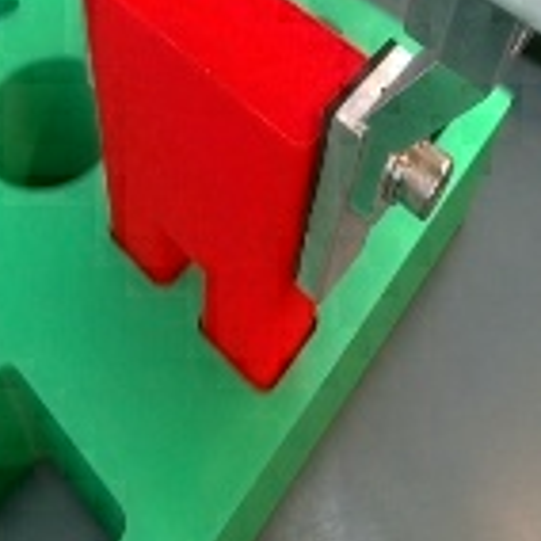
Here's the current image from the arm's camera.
the surface at (127,43) depth estimate ... 13.0 cm
depth reading for the surface at (139,238) ... 17.0 cm
camera-to-surface at (5,135) distance ... 21.9 cm
extra camera distance the surface at (520,173) compared to the surface at (283,398) ... 11.9 cm
